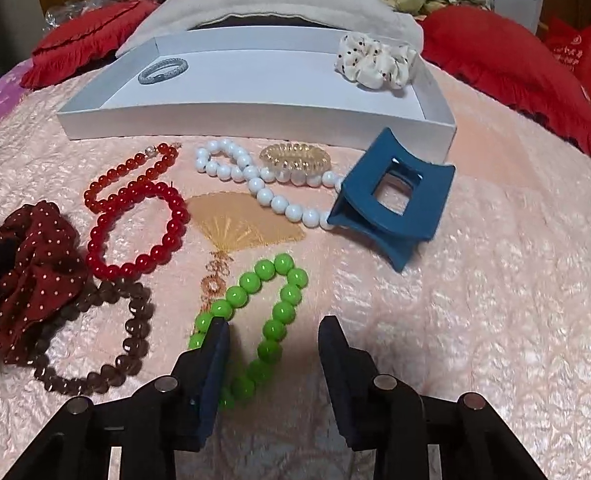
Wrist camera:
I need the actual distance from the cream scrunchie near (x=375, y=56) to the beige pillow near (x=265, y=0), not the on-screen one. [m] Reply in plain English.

approx 0.176 m

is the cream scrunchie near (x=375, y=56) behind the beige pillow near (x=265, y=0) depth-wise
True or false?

False.

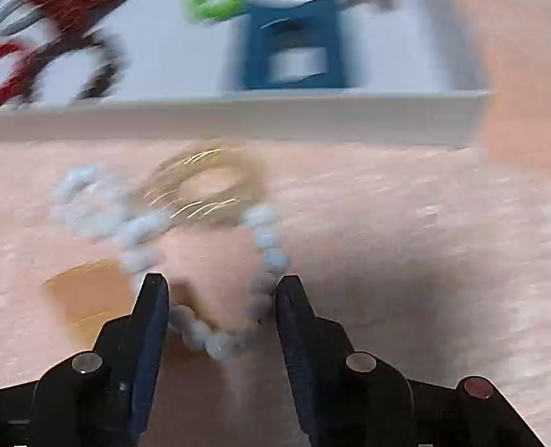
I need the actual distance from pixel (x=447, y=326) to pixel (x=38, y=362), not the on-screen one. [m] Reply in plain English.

approx 0.146 m

